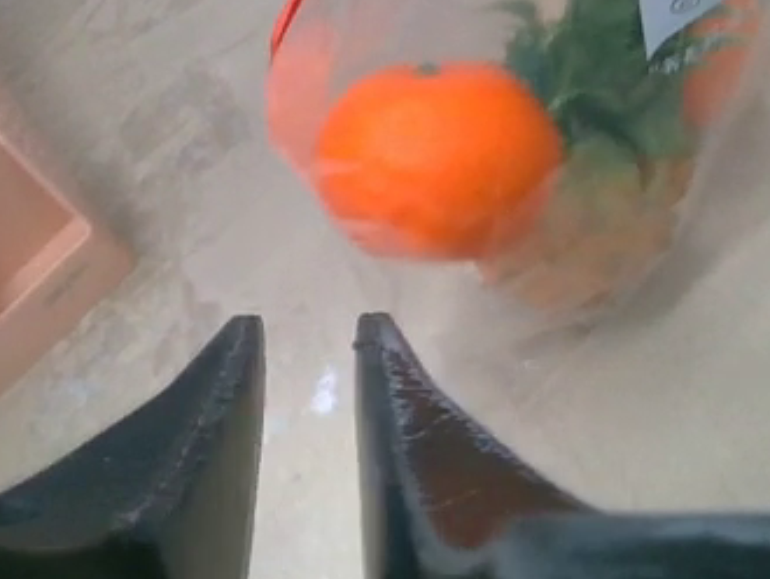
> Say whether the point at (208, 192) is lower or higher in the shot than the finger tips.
higher
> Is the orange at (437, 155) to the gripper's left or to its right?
right
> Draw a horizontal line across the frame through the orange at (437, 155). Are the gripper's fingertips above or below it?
below
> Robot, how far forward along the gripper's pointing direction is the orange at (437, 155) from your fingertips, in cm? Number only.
9.0
